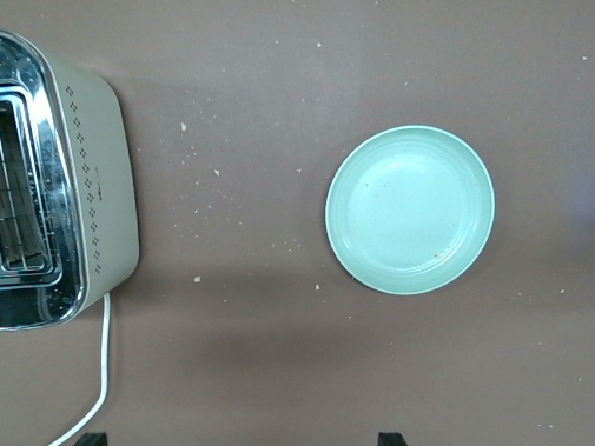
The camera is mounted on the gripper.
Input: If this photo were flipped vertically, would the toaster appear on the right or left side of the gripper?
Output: left
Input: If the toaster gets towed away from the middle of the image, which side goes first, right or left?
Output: left
